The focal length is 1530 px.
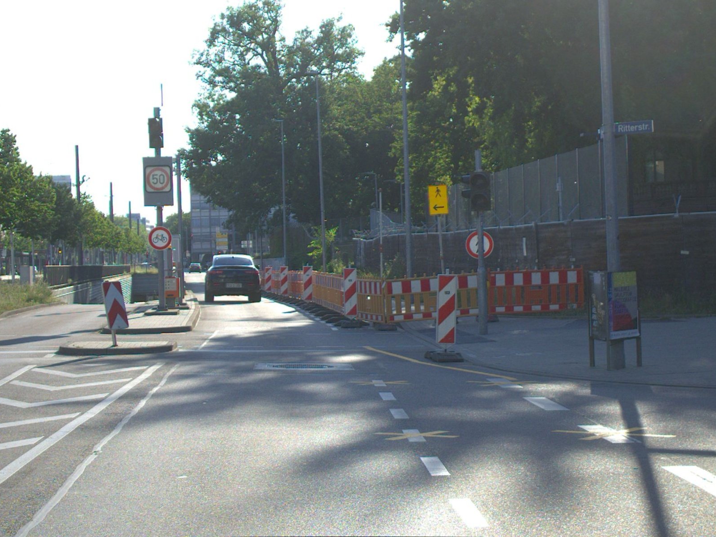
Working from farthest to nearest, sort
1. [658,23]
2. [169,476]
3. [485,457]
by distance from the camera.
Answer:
[658,23] > [485,457] > [169,476]

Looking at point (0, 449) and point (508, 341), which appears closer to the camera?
point (0, 449)

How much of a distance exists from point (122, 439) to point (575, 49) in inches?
1641

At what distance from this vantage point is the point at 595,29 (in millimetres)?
50903

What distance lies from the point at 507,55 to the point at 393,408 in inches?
1476

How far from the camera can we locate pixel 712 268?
3233cm

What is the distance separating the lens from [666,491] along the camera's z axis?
32.1ft

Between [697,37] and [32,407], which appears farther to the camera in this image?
[697,37]

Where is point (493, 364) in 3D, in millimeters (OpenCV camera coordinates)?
(1973, 1399, 22383)

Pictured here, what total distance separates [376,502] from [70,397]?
27.0 ft

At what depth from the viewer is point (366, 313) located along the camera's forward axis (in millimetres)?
33403

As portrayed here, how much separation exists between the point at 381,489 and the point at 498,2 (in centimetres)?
4231

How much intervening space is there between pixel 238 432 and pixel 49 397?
432cm

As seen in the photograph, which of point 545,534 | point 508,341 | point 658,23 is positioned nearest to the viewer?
point 545,534

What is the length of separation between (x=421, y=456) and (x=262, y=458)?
3.95 feet

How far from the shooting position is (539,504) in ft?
30.5

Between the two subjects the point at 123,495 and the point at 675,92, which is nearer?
the point at 123,495

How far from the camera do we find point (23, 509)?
9394 mm

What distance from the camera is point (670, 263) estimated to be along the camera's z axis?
32.8 m

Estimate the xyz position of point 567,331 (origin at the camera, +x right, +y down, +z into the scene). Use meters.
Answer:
(3.94, 1.18, 28.87)

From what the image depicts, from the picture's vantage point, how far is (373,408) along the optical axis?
52.0 ft

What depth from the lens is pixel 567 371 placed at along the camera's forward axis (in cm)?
2049

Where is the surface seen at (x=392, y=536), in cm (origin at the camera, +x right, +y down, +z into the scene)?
(19, 145, 833)
